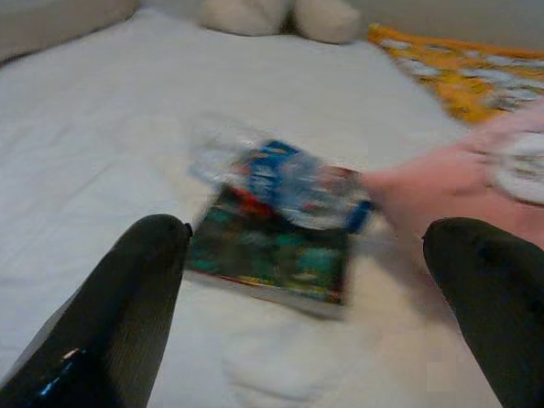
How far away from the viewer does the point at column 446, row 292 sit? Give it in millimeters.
95 mm
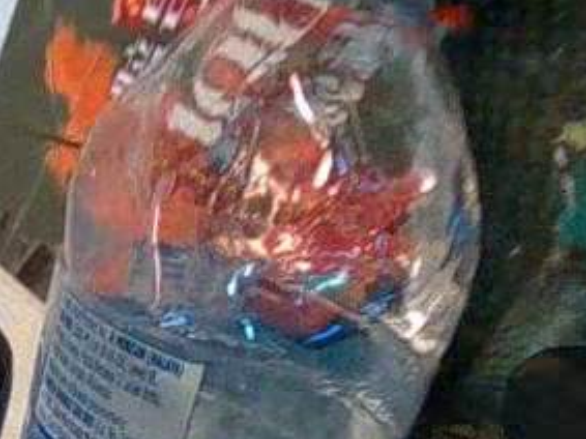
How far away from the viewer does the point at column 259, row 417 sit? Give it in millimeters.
112 mm
